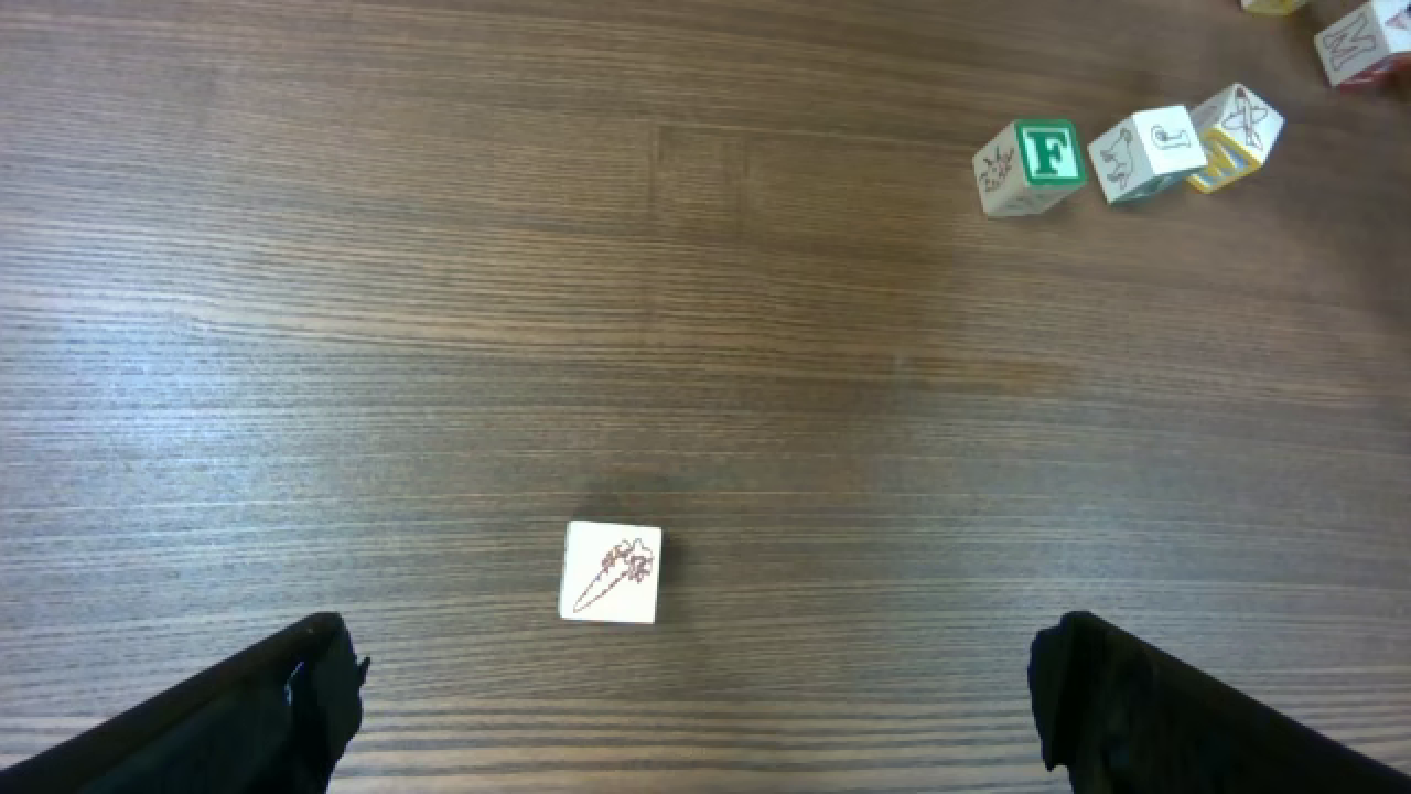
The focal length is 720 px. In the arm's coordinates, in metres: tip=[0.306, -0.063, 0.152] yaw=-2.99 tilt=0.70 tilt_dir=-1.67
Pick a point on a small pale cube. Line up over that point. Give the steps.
Small pale cube: at (609, 550)
Going straight down, the gripper lands at: (616, 595)
Error right in the image ≈ -0.003 m
Error up in the image ≈ 0.014 m
Image right, in the arm's axes = (cos(yaw), sin(yaw)) = (cos(-2.99), sin(-2.99)) = (-0.989, -0.151)
Image up, in the arm's axes = (-sin(yaw), cos(yaw)) = (0.151, -0.989)
Move = error right · image right + error up · image up = -0.003 · (-0.989, -0.151) + 0.014 · (0.151, -0.989) = (0.005, -0.013) m
Target = tip + move = (0.306, -0.063) + (0.005, -0.013) = (0.311, -0.076) m
Distance to move = √(0.005² + (-0.013)²) = 0.014 m
Lined up before moving (within 0.02 m)? 0.014 < 0.02, so yes
